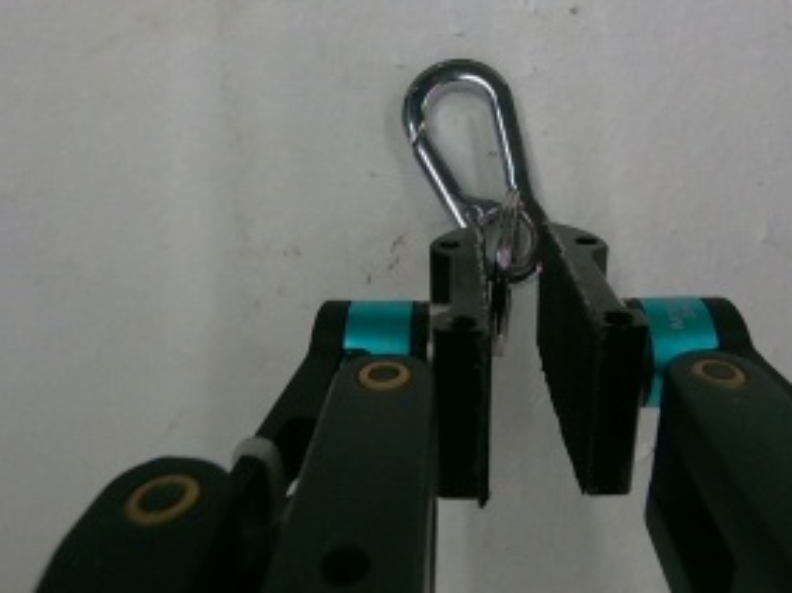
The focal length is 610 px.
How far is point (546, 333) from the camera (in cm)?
9.8
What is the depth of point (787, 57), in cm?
12.6
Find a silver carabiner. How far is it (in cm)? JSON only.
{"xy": [476, 212], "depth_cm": 11.8}
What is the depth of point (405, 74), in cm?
13.2
